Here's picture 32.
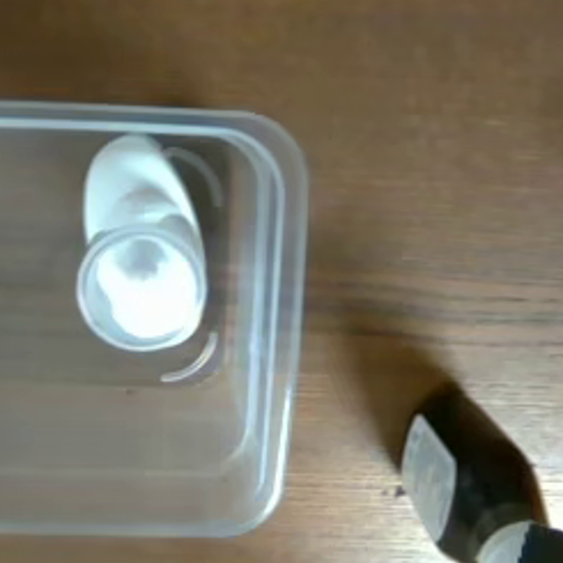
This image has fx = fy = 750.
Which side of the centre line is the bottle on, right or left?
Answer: left
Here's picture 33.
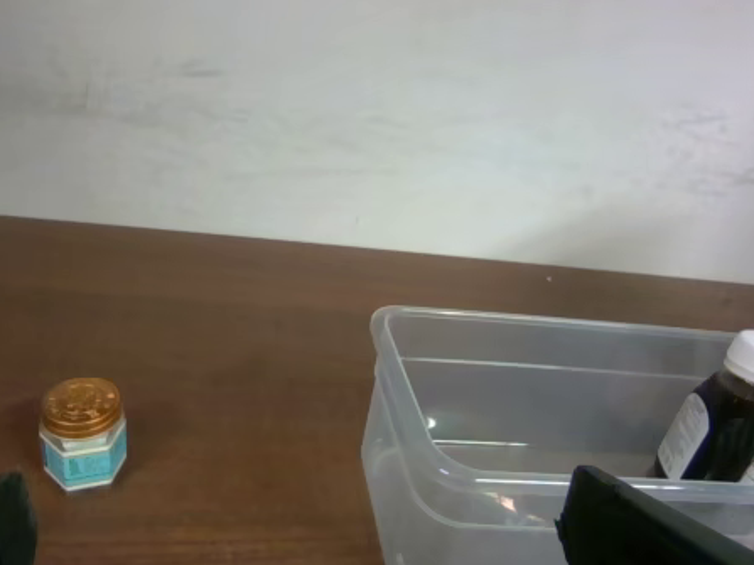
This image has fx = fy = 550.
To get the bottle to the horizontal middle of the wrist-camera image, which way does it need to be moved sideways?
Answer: left
